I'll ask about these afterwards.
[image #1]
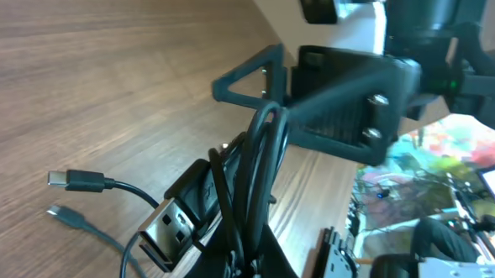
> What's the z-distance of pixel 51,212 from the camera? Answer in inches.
9.5 inches
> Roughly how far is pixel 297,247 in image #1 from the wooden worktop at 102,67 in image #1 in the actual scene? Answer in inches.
15.8 inches
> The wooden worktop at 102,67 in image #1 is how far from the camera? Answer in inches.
13.4 inches
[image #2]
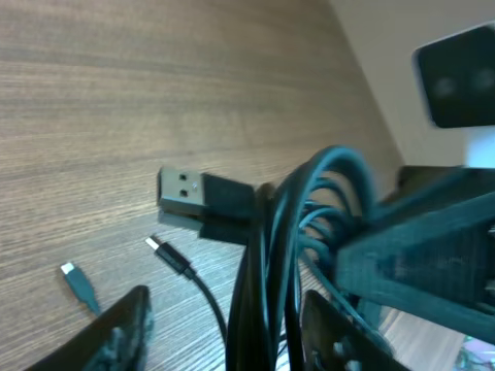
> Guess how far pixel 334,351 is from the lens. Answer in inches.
2.7 inches
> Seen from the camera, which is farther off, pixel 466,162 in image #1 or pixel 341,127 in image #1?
pixel 466,162 in image #1
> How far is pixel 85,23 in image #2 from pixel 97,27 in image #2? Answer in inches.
0.4 inches
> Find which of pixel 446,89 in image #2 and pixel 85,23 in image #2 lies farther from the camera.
pixel 85,23 in image #2
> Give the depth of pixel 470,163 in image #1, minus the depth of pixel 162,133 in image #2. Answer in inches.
64.8 inches
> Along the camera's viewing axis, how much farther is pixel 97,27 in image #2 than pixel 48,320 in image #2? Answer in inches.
4.3 inches
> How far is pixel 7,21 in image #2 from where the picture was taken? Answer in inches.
10.7 inches
